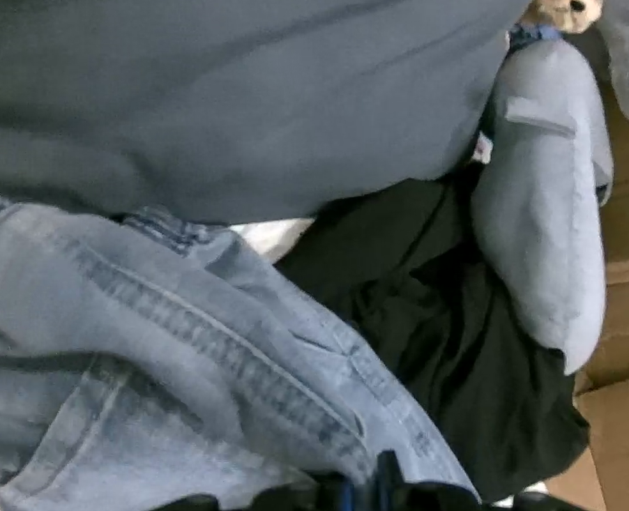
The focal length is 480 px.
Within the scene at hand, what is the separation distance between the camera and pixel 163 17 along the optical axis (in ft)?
0.654

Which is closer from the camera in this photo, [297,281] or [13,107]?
[13,107]

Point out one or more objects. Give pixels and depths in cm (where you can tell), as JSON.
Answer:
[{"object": "light blue denim jeans", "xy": [161, 336]}, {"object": "black crumpled garment", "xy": [460, 336], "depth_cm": 32.1}, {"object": "grey U-shaped neck pillow", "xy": [549, 207], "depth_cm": 29.0}]

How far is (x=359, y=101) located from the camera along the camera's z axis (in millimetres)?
271

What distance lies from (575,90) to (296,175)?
222 millimetres

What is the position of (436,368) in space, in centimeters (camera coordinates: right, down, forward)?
(8.6, 8.0, 31.9)

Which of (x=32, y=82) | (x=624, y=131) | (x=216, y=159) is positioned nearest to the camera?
(x=32, y=82)

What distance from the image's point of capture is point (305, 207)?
33.1 cm

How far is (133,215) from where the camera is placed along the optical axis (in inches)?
11.63

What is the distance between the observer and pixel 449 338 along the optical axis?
1.065ft

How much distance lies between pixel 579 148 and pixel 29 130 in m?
0.346

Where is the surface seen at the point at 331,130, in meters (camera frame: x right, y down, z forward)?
(0.009, -0.076, 0.279)

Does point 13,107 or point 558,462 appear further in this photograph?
point 558,462

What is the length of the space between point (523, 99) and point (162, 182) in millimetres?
247

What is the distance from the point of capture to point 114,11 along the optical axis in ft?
0.614

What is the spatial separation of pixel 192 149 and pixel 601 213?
1.529 ft

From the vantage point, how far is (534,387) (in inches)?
12.58

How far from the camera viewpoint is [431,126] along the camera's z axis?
11.87 inches
